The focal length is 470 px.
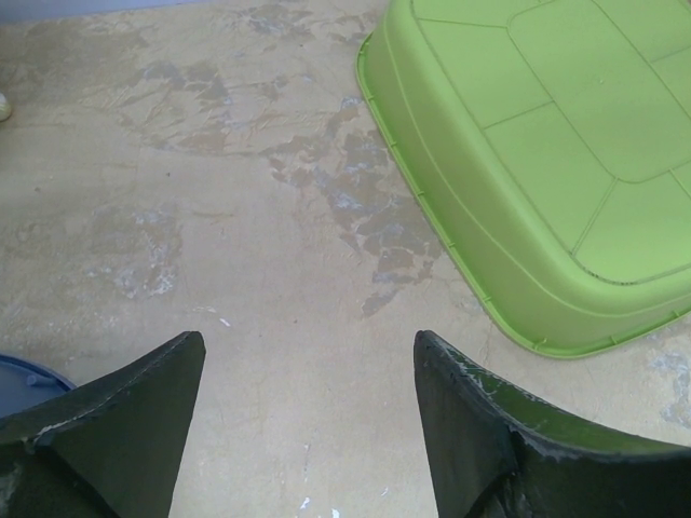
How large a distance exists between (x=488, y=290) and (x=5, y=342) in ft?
1.20

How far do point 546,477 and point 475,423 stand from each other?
0.03 metres

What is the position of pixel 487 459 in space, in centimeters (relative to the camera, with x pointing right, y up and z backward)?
(2.5, -3.5, -8.2)

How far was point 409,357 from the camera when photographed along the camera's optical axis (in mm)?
352

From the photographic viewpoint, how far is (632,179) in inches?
12.75

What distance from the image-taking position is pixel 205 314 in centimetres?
35.3

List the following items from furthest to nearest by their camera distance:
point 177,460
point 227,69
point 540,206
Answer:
point 227,69 → point 540,206 → point 177,460

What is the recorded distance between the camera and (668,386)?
0.36m

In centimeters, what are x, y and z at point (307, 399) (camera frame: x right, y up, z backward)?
(-2.8, -10.3, -33.7)

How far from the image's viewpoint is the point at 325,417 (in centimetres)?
33.4

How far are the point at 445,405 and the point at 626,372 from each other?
320 millimetres

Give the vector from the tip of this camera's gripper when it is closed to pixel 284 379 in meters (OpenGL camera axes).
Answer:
(-0.034, -0.063, -0.194)

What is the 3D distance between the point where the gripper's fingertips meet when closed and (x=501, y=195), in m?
0.22

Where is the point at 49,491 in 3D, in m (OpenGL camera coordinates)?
(-0.042, -0.033, -0.063)

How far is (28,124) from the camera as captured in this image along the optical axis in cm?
39.7

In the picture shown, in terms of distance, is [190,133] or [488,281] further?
[190,133]

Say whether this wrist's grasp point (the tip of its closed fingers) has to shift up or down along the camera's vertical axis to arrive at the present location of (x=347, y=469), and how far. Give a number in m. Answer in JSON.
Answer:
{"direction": "down", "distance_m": 0.122}

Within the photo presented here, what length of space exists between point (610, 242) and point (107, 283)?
1.190ft

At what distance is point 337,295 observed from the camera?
36.5 cm

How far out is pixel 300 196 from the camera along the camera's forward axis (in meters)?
0.39

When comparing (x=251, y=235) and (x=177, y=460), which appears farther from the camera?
(x=251, y=235)

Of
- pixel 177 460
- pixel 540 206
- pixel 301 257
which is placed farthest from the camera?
pixel 301 257

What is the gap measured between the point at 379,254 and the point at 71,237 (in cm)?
24.8

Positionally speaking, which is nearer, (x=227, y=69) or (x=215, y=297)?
(x=215, y=297)

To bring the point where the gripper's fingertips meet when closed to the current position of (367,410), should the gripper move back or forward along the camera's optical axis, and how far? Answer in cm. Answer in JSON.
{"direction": "forward", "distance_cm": 19.0}

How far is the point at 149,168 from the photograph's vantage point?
0.39 m

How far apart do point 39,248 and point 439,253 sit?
12.64 inches
